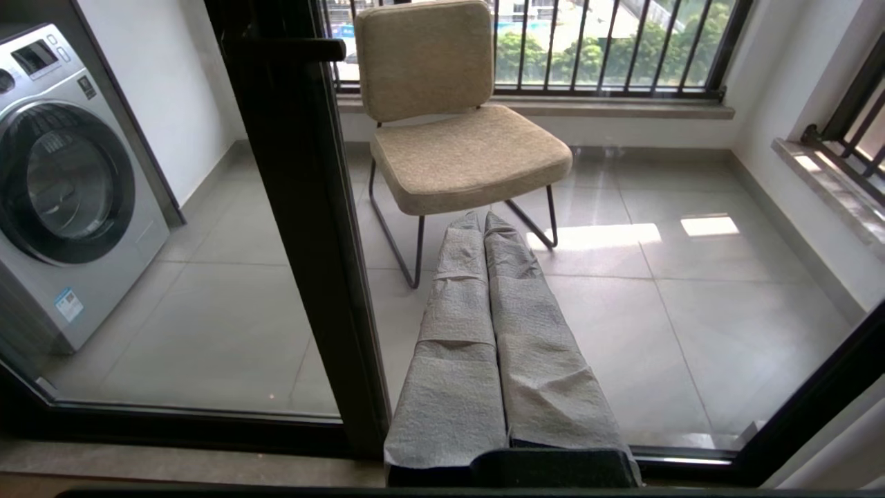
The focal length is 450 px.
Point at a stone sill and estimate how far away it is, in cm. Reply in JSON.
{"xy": [533, 106], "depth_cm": 202.6}
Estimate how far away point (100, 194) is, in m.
1.40
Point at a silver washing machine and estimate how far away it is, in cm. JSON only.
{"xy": [84, 232], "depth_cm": 133.5}
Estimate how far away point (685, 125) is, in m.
2.02
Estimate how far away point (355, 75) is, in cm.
208.5
